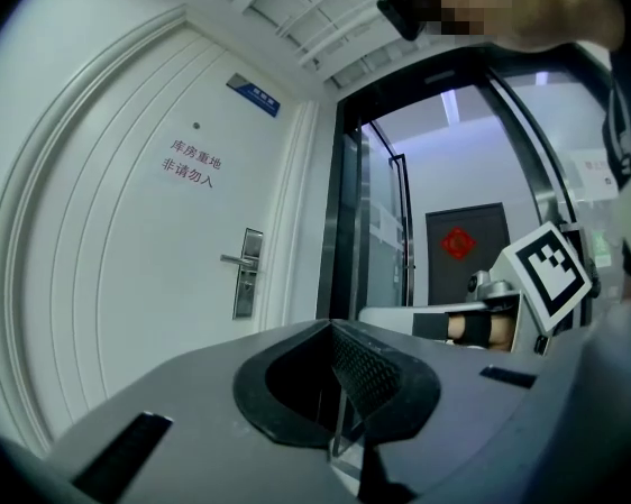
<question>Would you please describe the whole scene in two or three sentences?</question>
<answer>A wide-angle view from a gripper shows an indoor area with a closed white door on the left, bearing red Chinese lettering and a blue sign. On the right, a dark-framed glass doorway opens towards a dark door with a red decoration, and a device with a black-and-white square marker is in front of it. The grey and black gripper fills the bottom of the picture, and part of a person's arm appears at the top right.</answer>
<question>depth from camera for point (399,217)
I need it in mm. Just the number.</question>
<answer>1300</answer>
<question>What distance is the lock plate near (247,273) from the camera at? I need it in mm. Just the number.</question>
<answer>598</answer>
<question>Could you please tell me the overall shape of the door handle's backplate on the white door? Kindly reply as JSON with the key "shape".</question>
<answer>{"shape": "rectangular"}</answer>
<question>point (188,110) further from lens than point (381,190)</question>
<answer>No.</answer>
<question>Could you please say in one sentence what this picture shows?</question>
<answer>The picture shows a gripper's view of an indoor space with a white door on the left and a dark-framed glass doorway on the right.</answer>
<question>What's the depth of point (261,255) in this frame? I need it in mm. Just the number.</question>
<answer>639</answer>
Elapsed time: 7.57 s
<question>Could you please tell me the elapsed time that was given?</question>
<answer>The elapsed time given is 7.57 s.</answer>
